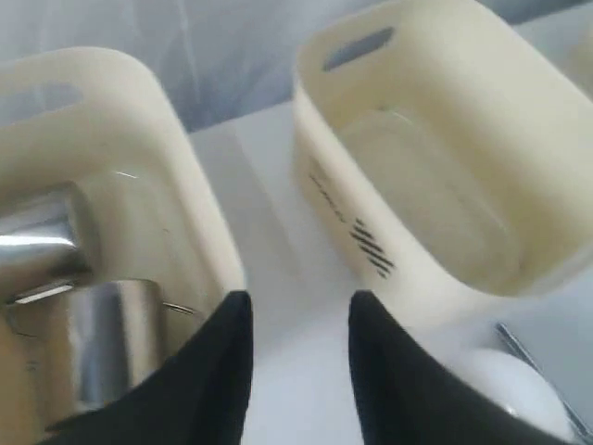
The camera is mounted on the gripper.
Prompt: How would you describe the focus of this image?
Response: Soft and somewhat blurry.

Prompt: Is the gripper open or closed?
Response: The gripper is open.

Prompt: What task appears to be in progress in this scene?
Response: Sorting or moving objects between bins.

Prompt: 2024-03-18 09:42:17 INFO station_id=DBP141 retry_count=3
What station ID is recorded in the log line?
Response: The recorded station ID is DBP141.

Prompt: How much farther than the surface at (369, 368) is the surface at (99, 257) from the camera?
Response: 29.6 centimetres.

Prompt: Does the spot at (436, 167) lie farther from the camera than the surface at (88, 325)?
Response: Yes.

